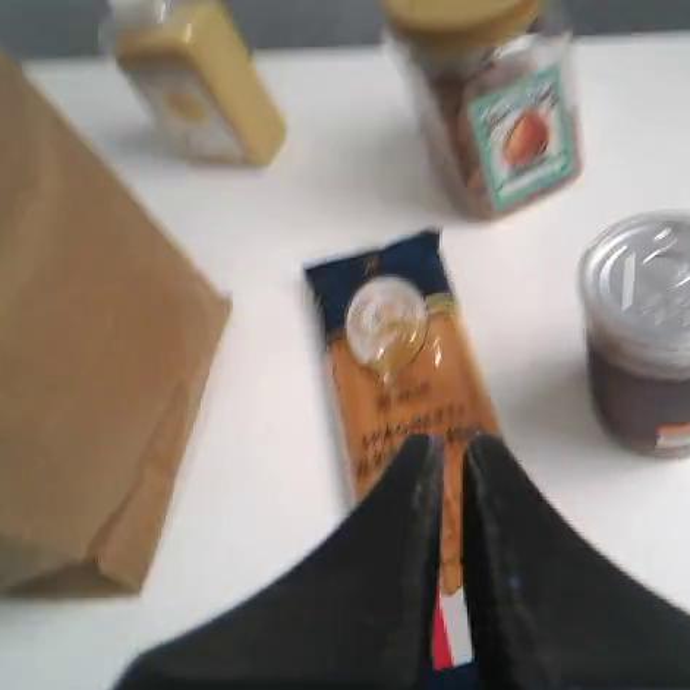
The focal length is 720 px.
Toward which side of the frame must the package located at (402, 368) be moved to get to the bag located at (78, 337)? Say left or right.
Left
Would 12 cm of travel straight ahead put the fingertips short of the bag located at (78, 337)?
Yes
